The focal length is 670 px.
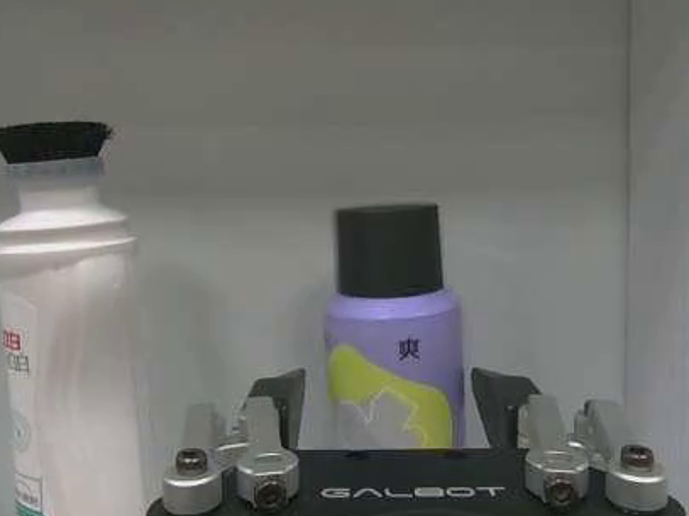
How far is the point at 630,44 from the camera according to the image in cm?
25.5

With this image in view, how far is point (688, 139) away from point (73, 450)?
0.215 m

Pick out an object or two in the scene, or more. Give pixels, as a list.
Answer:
- purple bottle (395, 349)

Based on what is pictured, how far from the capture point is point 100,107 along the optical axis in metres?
0.258

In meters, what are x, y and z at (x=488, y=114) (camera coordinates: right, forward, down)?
(0.057, 0.262, -0.057)

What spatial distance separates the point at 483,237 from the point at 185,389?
0.134 metres

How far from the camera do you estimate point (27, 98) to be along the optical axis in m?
0.259

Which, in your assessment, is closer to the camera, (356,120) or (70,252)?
(70,252)

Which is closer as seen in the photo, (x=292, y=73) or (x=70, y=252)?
(x=70, y=252)

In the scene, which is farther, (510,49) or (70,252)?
(510,49)

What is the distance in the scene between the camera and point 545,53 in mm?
259

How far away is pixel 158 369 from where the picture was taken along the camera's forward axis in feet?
0.883

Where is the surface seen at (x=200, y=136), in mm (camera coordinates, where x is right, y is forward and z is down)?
(-57, 263, -48)

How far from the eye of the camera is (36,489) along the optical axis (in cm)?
20.0

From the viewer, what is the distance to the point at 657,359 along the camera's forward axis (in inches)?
9.42

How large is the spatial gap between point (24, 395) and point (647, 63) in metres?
0.238

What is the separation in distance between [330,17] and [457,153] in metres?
0.072

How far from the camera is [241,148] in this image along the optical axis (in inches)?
10.36
